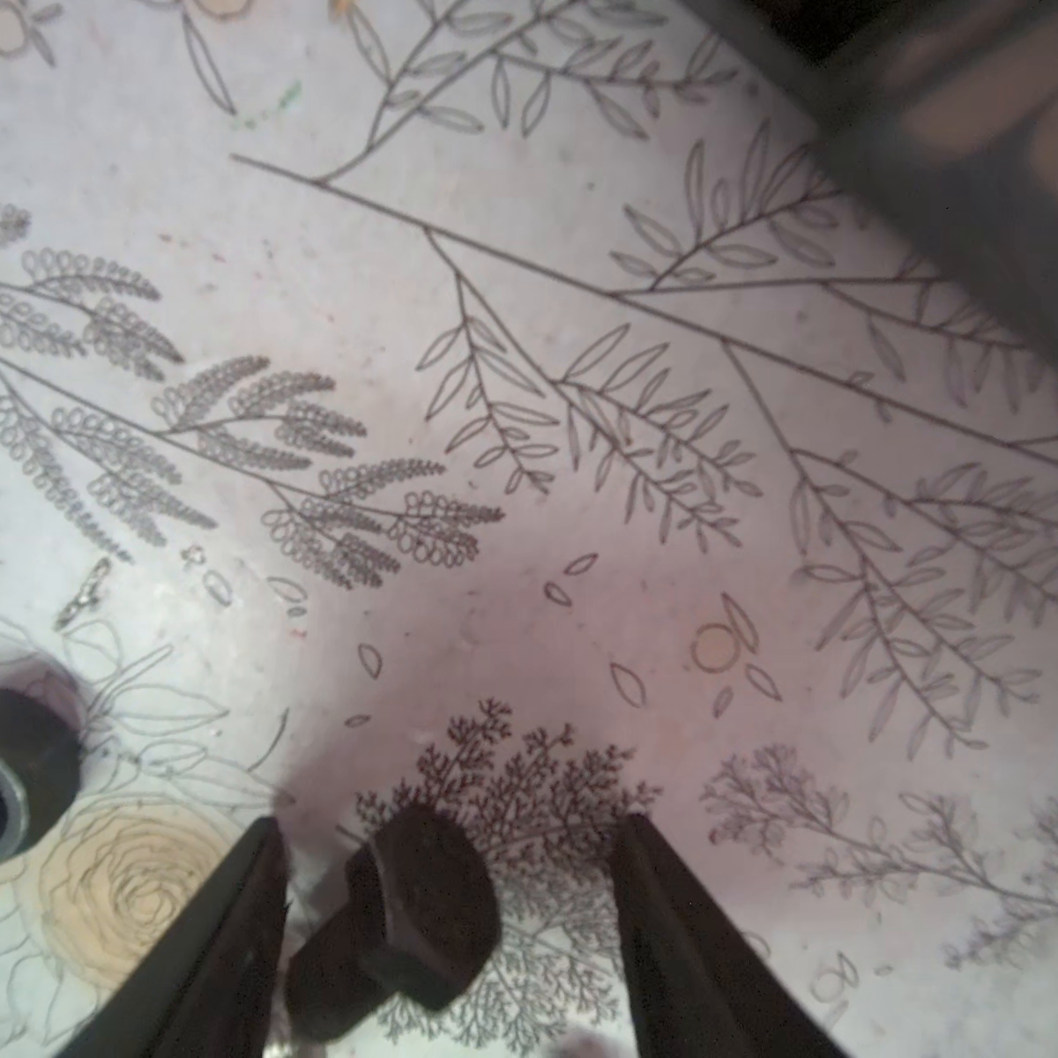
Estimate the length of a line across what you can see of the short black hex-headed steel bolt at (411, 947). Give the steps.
Physical size ≈ 2.2 cm
Opposite edges: (343, 909), (471, 982)
Apparent size = √((471 − 343)² + (982 − 909)²) = 147 px
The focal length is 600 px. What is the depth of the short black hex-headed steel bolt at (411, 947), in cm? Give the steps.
Depth = focal length × physical size ÷ apparent size = 600 × 2.2 ÷ 147 = 9.0 cm
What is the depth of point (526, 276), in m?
0.080
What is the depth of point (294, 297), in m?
0.081
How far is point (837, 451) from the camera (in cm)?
8.5
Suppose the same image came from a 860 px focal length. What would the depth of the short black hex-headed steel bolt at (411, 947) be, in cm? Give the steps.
Depth = focal length × physical size ÷ apparent size = 860 × 2.2 ÷ 147 = 12.9 cm
